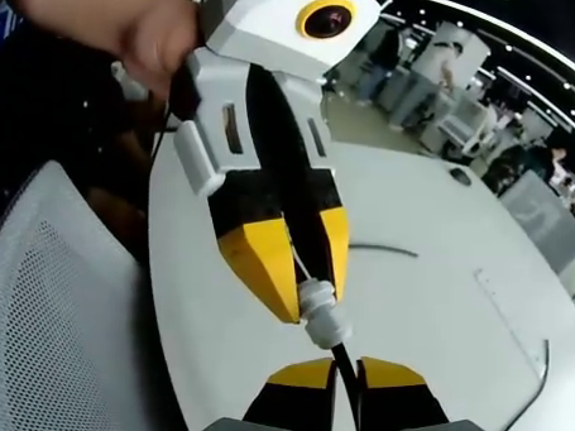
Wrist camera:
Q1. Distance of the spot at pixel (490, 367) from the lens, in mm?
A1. 297 mm

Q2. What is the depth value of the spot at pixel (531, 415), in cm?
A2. 22.0 cm

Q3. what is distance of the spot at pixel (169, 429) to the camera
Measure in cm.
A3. 18.4 cm

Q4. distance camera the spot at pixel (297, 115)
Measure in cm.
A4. 14.1 cm

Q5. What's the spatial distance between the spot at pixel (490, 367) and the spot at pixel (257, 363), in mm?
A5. 385 mm

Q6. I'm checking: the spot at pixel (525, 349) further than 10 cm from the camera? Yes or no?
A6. Yes

